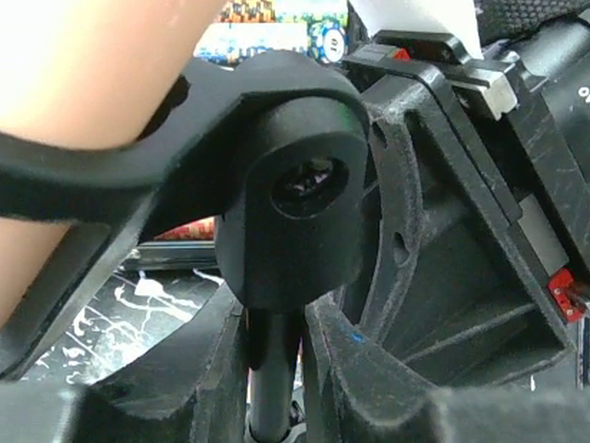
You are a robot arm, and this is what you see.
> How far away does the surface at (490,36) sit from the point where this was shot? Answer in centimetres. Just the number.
16.5
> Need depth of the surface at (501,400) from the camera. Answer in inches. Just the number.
1.3
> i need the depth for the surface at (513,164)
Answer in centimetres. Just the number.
14.8
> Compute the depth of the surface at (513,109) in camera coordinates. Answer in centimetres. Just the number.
13.4
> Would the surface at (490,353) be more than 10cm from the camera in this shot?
Yes
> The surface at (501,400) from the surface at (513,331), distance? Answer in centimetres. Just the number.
15.4
